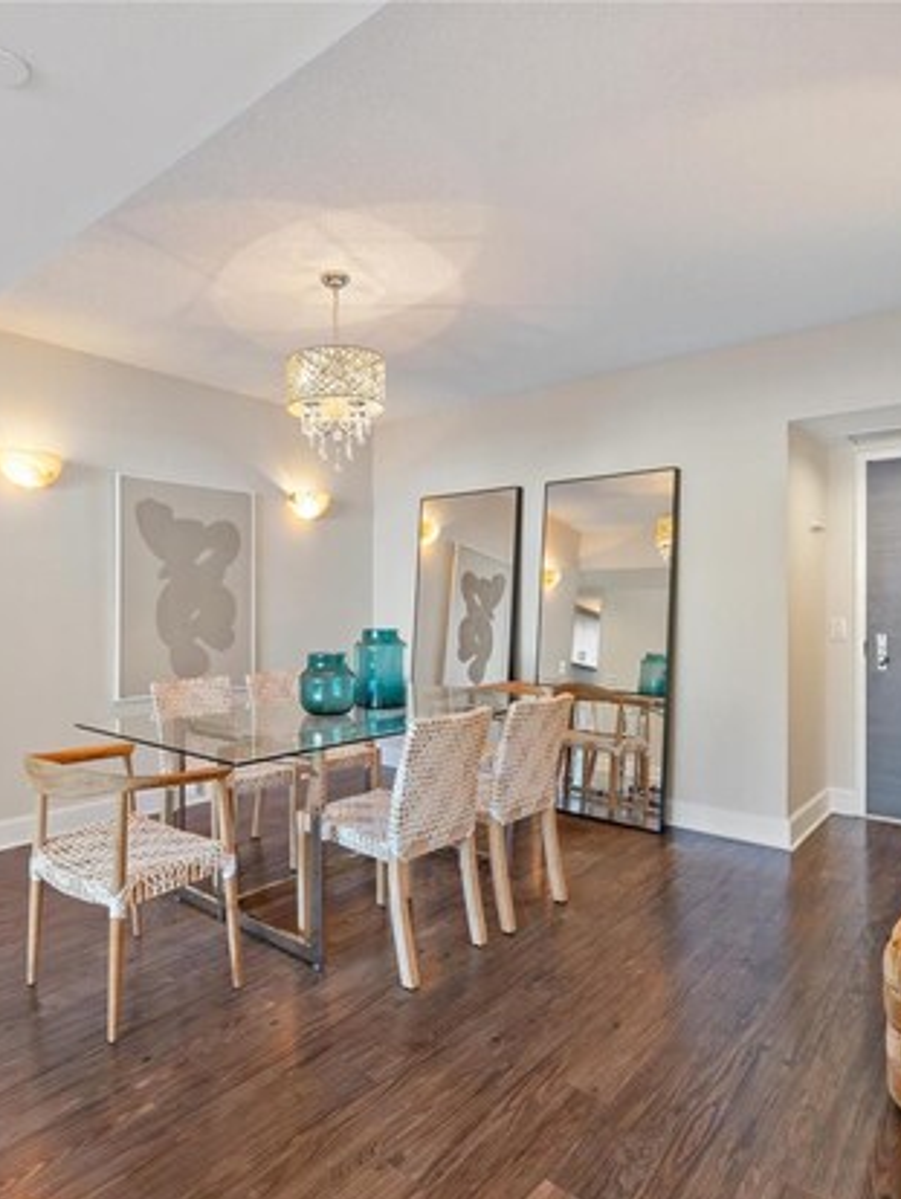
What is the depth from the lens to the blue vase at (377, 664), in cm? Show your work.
Edge pixels: (381, 627), (380, 711)
Real span across the line of sight ≈ 37.3 cm
Span in the image = √((381 - 380)² + (711 - 627)²) = 84 px
Focal length ≈ 750 px
Distance from the camera = focal length · real span / span in the image = 750 · 37.3 / 84 = 333.0 cm
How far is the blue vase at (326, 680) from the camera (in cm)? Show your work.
Edge pixels: (326, 651), (326, 716)
Real span across the line of sight ≈ 28.0 cm
Span in the image = 716 - 651 = 65 px
Distance from the camera = focal length · real span / span in the image = 750 · 28.0 / 65 = 323.1 cm
